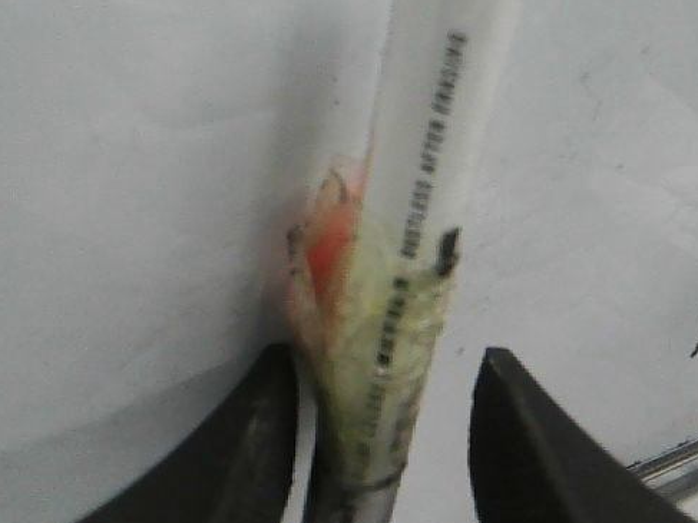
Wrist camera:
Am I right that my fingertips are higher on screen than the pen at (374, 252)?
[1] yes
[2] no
2
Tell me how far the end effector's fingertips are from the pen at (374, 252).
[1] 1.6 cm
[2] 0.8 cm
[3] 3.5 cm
3
